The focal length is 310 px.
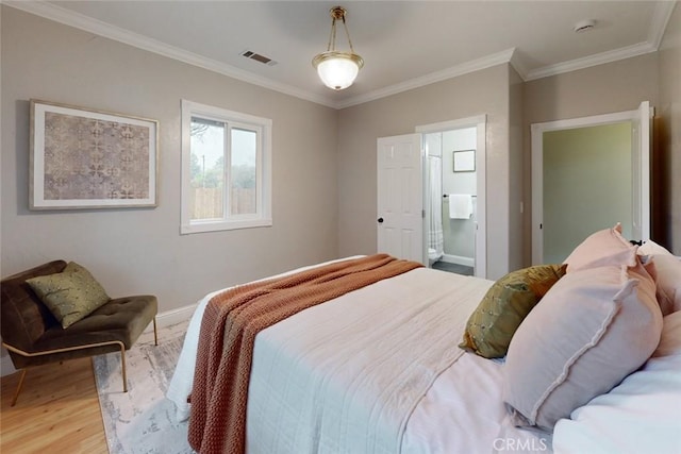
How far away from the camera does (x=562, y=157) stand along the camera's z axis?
15.4 ft

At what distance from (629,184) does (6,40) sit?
6664 mm

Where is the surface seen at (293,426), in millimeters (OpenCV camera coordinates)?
(-160, 675, 1049)

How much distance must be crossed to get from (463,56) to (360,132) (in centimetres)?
165

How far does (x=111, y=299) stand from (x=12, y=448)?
3.62 ft

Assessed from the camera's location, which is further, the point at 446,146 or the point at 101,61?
the point at 446,146

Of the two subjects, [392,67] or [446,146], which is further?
[446,146]

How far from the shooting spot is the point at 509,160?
10.3 ft

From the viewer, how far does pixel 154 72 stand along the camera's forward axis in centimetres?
292

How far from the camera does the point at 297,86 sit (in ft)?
13.1

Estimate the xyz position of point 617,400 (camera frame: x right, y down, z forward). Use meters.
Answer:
(0.56, 0.35, 0.63)

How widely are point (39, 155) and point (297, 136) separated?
2.59 m

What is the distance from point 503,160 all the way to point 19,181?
13.5ft

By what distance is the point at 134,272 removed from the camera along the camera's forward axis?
2836 mm

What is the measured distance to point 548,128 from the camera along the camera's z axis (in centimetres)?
339

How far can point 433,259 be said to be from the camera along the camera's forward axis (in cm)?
533

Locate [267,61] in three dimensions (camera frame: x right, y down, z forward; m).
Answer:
(-0.77, -1.75, 3.28)

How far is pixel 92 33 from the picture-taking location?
2561 mm

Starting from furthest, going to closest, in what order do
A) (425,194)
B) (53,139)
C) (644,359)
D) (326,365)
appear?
(425,194)
(53,139)
(326,365)
(644,359)

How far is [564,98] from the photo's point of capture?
3.30m

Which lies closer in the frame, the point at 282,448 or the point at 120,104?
the point at 282,448

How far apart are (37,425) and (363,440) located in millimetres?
2017

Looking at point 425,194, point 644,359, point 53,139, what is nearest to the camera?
point 644,359
